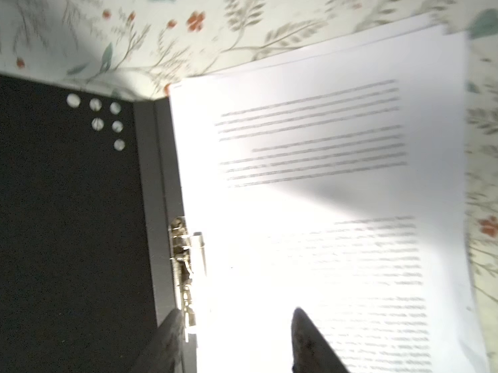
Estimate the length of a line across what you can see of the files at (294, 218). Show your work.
True size ~ 21.5 cm
Opposite edges: (187, 227), (464, 206)
Apparent size = sqrt((464 - 187)**2 + (227 - 206)**2) = 278 px
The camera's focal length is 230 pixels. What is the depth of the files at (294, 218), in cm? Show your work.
Distance from the camera = focal length * true size / apparent size = 230 * 21.5 / 278 = 17.8 cm
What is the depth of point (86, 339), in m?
0.157
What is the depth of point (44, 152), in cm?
14.8
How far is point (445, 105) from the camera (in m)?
0.166
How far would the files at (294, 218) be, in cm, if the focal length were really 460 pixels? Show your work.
Distance from the camera = focal length * true size / apparent size = 460 * 21.5 / 278 = 35.6 cm
